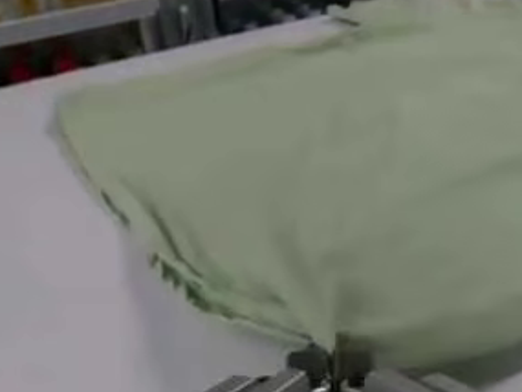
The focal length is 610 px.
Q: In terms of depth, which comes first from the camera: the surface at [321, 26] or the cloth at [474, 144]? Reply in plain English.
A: Between the surface at [321, 26] and the cloth at [474, 144], the lens is nearest to the cloth at [474, 144].
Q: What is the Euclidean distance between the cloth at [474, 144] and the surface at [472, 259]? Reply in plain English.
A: The distance of the cloth at [474, 144] from the surface at [472, 259] is about 12 centimetres.
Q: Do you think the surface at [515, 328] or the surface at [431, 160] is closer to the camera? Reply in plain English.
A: For the surface at [515, 328] versus the surface at [431, 160], closer to the camera is the surface at [515, 328].
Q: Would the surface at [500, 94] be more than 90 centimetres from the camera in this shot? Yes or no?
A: No.
